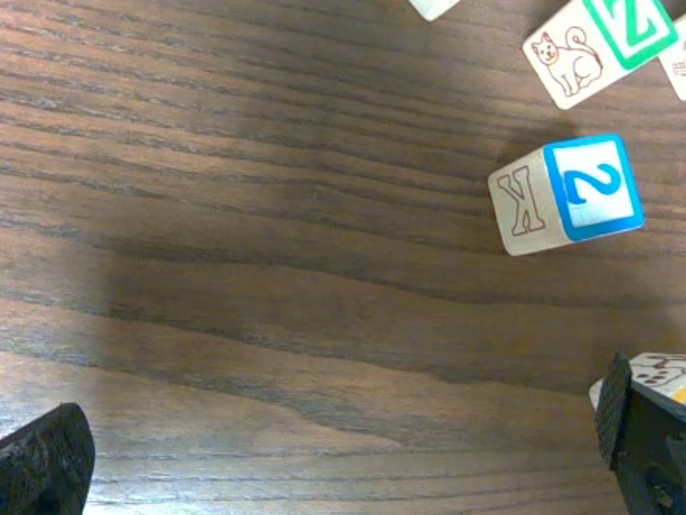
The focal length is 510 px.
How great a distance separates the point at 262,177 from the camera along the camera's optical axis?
155 millimetres

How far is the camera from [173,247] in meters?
0.14

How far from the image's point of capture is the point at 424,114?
0.570 ft

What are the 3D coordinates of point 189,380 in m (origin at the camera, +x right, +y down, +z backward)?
(-0.043, 0.034, -0.141)

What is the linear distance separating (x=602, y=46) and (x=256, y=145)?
0.12 m

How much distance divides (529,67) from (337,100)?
0.08 metres

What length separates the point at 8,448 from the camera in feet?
0.24

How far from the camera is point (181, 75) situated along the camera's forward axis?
15.2 cm

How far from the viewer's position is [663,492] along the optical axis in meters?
0.08

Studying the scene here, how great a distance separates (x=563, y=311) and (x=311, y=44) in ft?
0.41

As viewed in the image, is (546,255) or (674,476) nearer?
(674,476)

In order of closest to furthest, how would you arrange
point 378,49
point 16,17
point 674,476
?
point 674,476, point 16,17, point 378,49

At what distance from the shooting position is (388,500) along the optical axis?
0.15m

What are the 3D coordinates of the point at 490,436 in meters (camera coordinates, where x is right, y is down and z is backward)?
(0.048, 0.058, -0.165)

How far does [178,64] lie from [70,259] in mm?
66

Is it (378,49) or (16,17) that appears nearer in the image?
(16,17)

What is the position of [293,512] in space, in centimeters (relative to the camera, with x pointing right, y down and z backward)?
(-1.4, 7.3, -14.5)

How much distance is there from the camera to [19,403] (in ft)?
0.42

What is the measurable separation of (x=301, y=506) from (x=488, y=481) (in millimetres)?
61

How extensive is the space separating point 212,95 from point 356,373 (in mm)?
96

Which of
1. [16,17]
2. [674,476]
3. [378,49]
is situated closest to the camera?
[674,476]

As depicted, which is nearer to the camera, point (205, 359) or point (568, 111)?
point (205, 359)

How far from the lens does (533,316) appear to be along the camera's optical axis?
0.17 metres
